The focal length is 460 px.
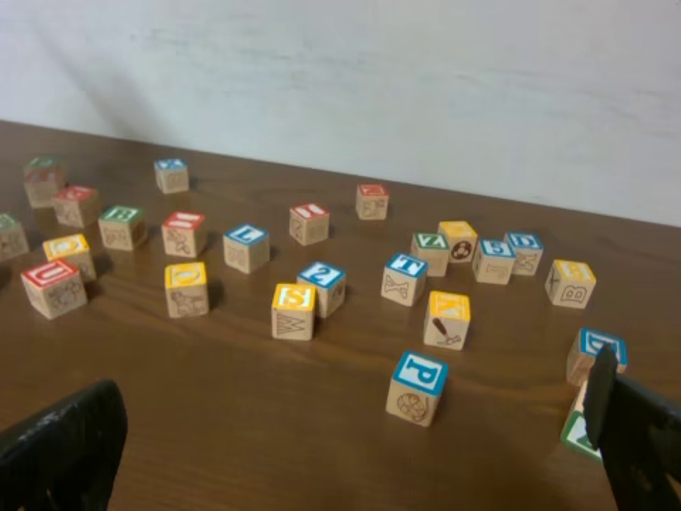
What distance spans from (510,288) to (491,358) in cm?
10.0

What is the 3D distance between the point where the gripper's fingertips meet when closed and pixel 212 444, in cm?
20.9

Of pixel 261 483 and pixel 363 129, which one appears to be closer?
pixel 261 483

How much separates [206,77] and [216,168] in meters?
0.12

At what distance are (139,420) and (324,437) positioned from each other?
113 millimetres

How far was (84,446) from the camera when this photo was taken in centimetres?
8.0

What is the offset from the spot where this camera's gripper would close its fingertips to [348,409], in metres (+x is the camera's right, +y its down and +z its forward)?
(0.003, 0.066, 0.206)

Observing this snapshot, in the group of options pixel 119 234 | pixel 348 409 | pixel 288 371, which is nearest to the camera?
pixel 348 409

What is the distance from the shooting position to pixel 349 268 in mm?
435

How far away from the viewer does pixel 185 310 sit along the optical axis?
0.36 metres

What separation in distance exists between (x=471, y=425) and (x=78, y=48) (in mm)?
677

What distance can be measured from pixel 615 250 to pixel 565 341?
195 mm

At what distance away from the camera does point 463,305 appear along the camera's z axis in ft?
1.15

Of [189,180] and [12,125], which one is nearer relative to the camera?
[189,180]

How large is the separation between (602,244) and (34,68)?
0.79m

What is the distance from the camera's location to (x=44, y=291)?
337 millimetres

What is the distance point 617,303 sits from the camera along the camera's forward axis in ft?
1.38

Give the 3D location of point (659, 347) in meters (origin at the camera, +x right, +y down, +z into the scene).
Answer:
(0.266, 0.076, 0.373)

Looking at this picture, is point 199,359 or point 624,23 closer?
point 199,359

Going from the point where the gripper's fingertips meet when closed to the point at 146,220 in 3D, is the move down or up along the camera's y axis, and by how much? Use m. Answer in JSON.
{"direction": "up", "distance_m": 0.071}

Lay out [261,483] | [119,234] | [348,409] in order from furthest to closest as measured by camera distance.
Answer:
[119,234]
[348,409]
[261,483]

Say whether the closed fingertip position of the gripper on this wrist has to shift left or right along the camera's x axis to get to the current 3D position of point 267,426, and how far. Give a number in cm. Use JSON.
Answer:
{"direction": "left", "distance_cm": 4.7}

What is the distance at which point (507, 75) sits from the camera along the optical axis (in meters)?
0.52

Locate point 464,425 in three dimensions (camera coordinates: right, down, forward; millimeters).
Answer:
(81, 110, 296)

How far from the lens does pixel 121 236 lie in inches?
16.81

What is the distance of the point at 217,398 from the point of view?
0.990 feet

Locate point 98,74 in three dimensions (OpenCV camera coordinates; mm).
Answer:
(-334, -250, 641)
